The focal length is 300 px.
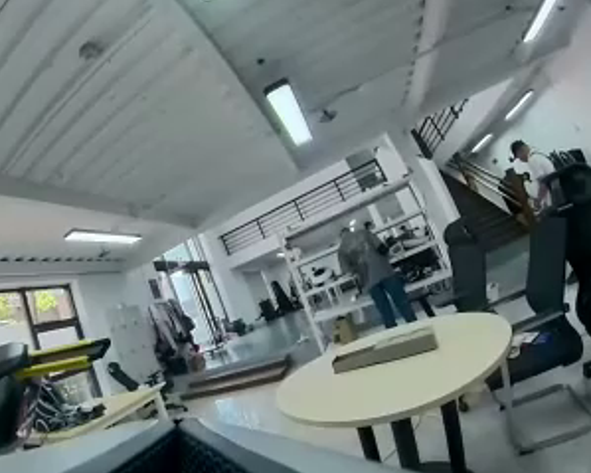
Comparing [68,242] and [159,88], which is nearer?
[159,88]

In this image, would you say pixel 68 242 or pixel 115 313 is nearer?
pixel 68 242

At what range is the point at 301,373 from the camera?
4.987 feet

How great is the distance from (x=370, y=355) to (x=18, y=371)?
1.285m

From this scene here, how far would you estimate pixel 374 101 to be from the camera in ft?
13.425

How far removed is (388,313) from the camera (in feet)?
11.773

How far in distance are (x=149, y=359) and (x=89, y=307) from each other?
1.445 m

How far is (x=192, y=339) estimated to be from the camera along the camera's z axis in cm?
552.7

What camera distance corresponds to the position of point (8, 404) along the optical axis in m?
0.188

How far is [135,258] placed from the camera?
4.988 metres

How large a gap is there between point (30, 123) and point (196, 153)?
185.9cm

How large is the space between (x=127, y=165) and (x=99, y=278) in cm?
301.4

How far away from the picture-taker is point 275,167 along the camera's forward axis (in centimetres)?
474.4

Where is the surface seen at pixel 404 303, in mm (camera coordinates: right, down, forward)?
(1271, 733, 3557)

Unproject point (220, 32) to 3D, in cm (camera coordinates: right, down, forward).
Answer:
(-41.7, -144.8, 191.7)

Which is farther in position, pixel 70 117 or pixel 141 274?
pixel 141 274

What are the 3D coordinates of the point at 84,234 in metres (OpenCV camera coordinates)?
(-2.320, -0.085, 2.776)

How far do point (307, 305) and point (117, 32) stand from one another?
12.013 ft

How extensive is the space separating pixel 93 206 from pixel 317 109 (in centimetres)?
277.1

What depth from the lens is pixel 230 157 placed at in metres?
3.733

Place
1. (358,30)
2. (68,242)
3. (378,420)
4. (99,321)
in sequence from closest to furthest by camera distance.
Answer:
(378,420), (358,30), (68,242), (99,321)

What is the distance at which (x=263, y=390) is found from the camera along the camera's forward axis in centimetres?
378.8

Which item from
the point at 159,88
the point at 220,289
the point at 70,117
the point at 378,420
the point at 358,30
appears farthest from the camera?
the point at 220,289
